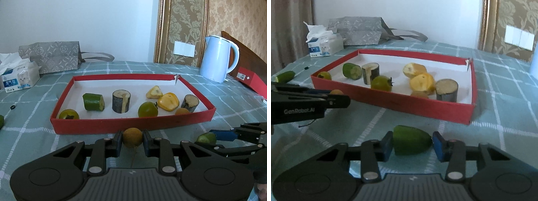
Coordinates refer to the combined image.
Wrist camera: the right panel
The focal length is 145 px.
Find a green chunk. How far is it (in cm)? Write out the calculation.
Location: (411, 143)
Edge pixels: (412, 126), (412, 154)
Span in pixels = 154 − 126 = 28 px
True span ≈ 3.0 cm
Distance = focal length × true span ÷ span in pixels = 145 × 3.0 ÷ 28 = 15.5 cm
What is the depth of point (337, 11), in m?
0.82
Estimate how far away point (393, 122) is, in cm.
20.0
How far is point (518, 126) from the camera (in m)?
0.19
